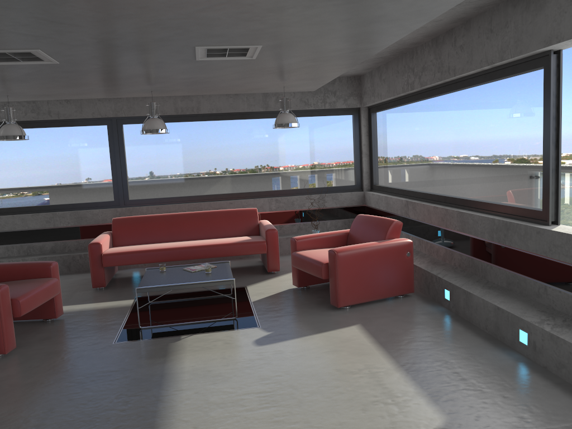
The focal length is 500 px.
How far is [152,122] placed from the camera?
21.5 ft

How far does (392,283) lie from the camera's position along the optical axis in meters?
5.58

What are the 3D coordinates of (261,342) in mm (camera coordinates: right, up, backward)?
(-225, -1180, -4579)

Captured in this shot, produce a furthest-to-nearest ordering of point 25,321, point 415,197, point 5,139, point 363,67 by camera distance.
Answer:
point 363,67 → point 415,197 → point 5,139 → point 25,321

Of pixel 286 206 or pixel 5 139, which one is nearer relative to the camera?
pixel 5 139

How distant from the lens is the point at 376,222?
19.6 ft

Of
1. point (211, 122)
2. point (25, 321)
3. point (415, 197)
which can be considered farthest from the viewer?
point (211, 122)

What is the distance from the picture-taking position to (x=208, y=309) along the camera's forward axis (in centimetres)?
565

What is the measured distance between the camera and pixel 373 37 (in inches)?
163

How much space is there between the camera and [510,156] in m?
4.93

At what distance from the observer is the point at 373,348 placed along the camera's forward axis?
4297 mm

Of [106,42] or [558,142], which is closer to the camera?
[106,42]

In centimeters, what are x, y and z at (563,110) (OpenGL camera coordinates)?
(995, 371, -1774)

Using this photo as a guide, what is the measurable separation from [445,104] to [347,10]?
3240mm

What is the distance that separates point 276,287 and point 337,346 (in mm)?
2138

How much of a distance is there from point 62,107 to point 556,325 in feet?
24.4

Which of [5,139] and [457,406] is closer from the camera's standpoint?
[457,406]

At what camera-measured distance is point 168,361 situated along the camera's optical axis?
426 cm

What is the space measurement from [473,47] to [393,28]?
5.40 ft

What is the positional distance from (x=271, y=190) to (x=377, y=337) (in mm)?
4602

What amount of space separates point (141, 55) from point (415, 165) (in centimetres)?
426

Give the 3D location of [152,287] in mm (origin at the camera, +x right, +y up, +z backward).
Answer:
(-1367, -754, -5082)

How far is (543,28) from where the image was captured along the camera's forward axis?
13.3 ft
